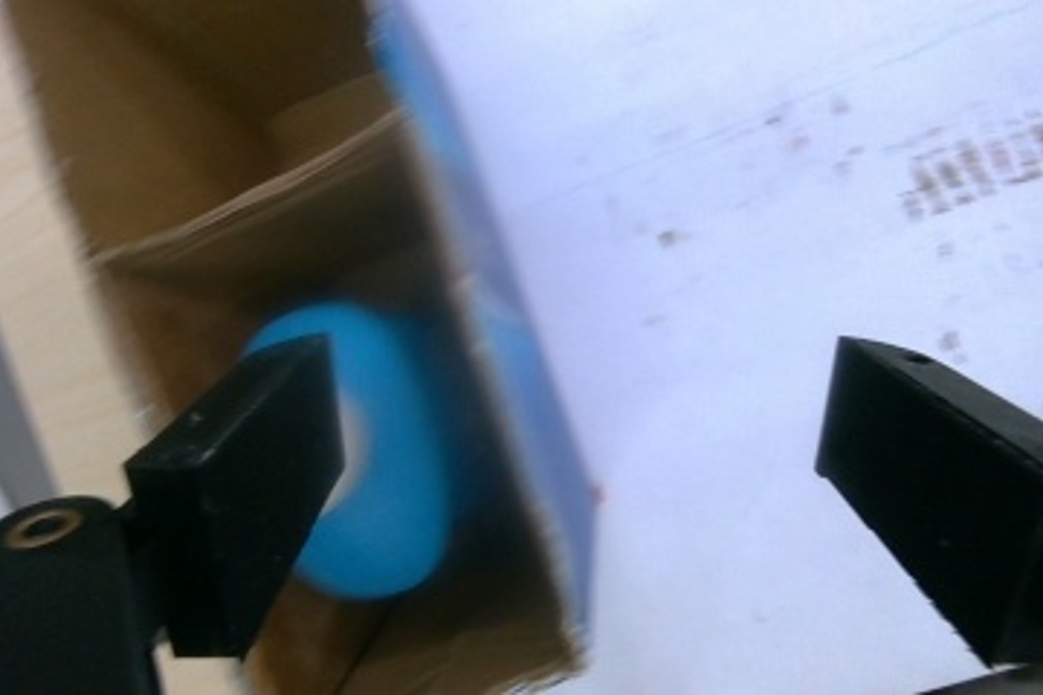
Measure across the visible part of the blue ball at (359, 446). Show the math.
Real span ≈ 8.6 cm
Opposite edges: (325, 301), (393, 591)
Span in the image = √((393 − 325)² + (591 − 301)²) = 298 px
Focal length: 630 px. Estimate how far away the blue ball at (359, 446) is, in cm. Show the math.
Depth = focal length × real span ÷ span in the image = 630 × 8.6 ÷ 298 = 18.2 cm
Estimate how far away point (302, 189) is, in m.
0.168
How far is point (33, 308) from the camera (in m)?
0.374
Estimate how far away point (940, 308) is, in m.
0.302
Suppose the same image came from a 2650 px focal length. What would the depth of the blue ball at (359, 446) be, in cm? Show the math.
Depth = focal length × real span ÷ span in the image = 2650 × 8.6 ÷ 298 = 76.5 cm
